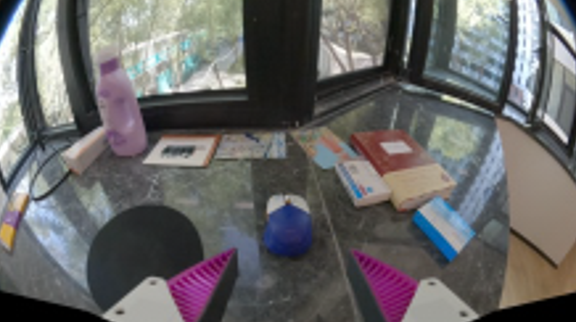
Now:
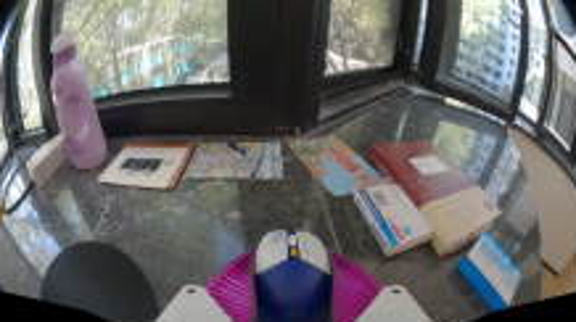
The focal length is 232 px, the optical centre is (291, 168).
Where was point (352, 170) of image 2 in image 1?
[337, 151]
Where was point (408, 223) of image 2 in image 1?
[371, 184]
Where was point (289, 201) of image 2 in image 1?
[290, 172]
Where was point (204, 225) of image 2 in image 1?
[233, 188]
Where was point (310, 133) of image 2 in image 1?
[307, 125]
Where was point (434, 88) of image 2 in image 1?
[422, 83]
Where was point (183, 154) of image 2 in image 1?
[212, 142]
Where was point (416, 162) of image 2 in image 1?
[385, 145]
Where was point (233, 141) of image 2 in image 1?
[249, 132]
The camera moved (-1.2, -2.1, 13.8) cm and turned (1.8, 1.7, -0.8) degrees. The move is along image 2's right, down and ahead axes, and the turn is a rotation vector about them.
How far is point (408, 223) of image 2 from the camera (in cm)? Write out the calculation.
Match in image 1: (371, 184)
Lens distortion: too large to triangulate
Depth ≈ 24.4 cm
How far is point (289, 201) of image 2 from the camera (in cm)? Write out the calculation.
Match in image 1: (290, 172)
Lens distortion: small
Without the rotation = (290, 172) rotated by (-1.8, -1.7, 0.8) degrees = (283, 179)
Parallax in y = 179 − 201 = -22 px
Pixels from centre = 179 − 168 = 11 px
Depth = (focal length × move down − pixels from centre × move ahead) / parallax = (232 × (-2.1) − 11 × 13.8) / (-22) = (-487.2 − 151.8) / (-22) = -639 / (-22) = 29.0 cm
